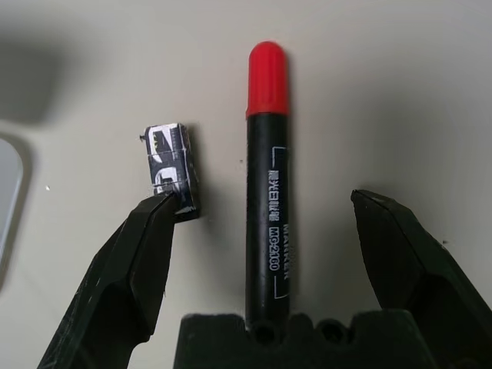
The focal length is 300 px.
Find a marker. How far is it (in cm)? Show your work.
Location: (267, 113)
Edges: (247, 185), (287, 185)
Size in pixels = 287 - 247 = 40 px
True size ≈ 1.7 cm
Depth = focal length × true size / size in pixels = 300 × 1.7 / 40 = 12.8 cm
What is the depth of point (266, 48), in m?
0.127
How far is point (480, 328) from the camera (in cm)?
6.2
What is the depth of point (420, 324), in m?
0.079
